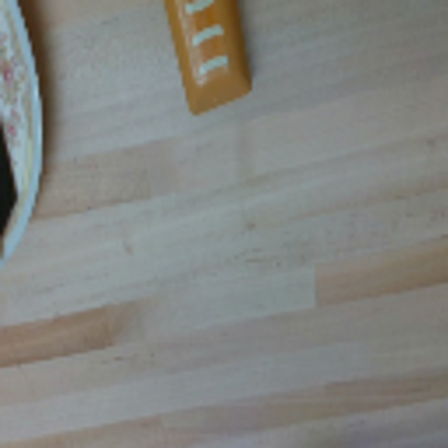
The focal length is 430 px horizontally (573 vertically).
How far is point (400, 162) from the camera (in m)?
0.35
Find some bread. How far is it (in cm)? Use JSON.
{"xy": [208, 54], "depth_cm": 29.7}
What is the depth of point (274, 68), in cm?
32.3
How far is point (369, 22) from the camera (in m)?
0.31
